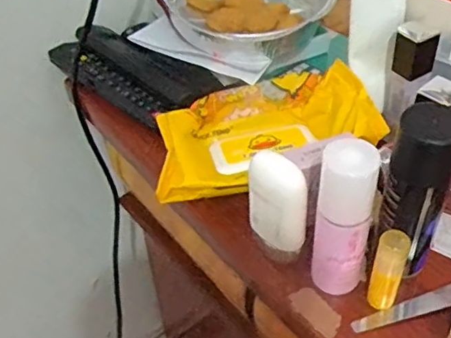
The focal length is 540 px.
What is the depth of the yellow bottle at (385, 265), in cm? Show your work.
Edges: (398, 230), (378, 310)
True span ≈ 5.9 cm
Span in pixels = √((398 − 378)² + (310 − 230)²) = 82 px
Distance = focal length × true span ÷ span in pixels = 540 × 5.9 ÷ 82 = 38.9 cm
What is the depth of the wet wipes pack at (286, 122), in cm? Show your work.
Edges: (155, 192), (379, 111)
True span ≈ 22.0 cm
Span in pixels = √((379 − 155)² + (192 − 111)²) = 238 px
Distance = focal length × true span ÷ span in pixels = 540 × 22.0 ÷ 238 = 49.9 cm
